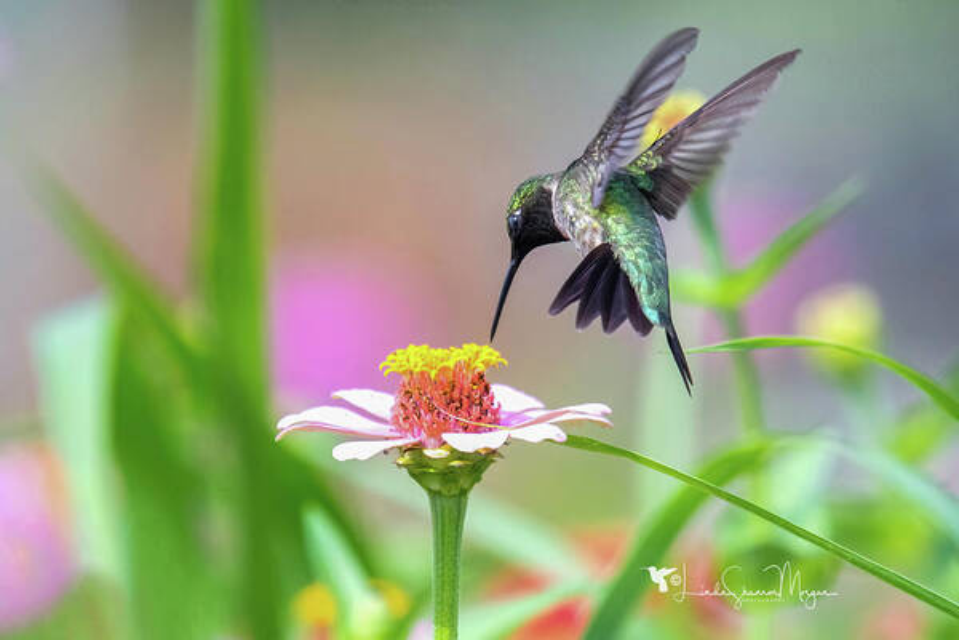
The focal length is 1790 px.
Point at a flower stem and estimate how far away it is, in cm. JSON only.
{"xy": [728, 316], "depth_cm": 45.6}
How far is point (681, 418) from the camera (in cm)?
53.8
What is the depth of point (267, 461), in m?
0.510
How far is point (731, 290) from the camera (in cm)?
44.3
